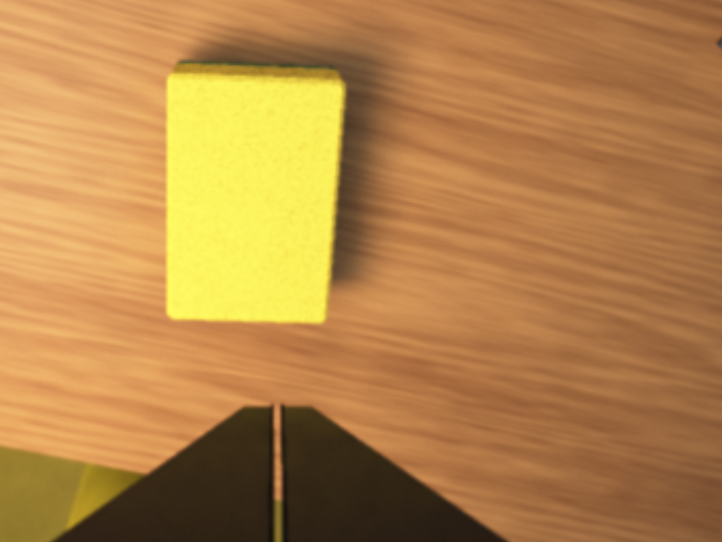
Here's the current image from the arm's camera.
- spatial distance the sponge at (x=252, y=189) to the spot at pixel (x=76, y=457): 7.7 in
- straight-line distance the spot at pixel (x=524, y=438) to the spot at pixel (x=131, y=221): 9.5 in
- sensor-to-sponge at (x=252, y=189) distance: 12.9 in
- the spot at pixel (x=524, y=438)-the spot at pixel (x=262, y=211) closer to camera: The spot at pixel (x=262, y=211)
